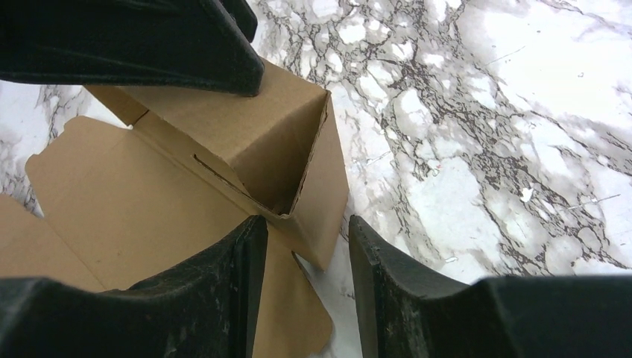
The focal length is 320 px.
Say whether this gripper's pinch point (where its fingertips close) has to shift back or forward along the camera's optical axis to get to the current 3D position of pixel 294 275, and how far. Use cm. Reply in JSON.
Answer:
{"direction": "forward", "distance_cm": 3.4}

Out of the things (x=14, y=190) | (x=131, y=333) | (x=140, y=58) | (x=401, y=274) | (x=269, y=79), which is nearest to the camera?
(x=131, y=333)

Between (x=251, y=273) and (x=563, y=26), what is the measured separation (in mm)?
261

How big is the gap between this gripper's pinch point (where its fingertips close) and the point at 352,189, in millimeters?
60

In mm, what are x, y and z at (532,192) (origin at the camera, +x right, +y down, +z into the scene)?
(121, 6, 180)

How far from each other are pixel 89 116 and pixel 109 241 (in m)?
0.12

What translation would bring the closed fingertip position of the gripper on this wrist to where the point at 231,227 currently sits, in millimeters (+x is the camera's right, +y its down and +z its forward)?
(-49, 10, 55)

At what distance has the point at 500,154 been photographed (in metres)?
0.19

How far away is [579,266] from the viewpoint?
16.1 centimetres

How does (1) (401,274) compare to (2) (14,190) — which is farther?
(2) (14,190)

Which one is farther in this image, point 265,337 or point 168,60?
point 265,337

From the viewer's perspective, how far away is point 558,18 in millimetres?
225

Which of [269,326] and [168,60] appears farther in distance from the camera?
[269,326]

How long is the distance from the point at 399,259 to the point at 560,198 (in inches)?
5.50

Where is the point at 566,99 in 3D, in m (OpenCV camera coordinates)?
(0.155, -0.050, 0.199)

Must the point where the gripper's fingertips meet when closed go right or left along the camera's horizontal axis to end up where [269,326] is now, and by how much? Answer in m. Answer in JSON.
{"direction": "left", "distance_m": 0.021}

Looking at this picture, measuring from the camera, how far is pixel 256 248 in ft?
0.41

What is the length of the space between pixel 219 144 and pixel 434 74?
0.574ft

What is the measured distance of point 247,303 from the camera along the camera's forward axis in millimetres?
109

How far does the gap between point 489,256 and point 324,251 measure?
0.09 meters

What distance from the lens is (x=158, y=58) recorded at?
0.330 feet

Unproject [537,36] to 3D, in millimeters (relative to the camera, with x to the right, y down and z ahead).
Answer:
(152, -100, 222)

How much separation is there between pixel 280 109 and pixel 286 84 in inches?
0.50

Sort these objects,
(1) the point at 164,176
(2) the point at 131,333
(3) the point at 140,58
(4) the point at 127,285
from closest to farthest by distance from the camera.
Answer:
(2) the point at 131,333 → (3) the point at 140,58 → (4) the point at 127,285 → (1) the point at 164,176

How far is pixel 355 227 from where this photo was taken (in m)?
0.12

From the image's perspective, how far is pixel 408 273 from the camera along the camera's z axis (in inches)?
3.15

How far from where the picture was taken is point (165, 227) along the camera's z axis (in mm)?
214
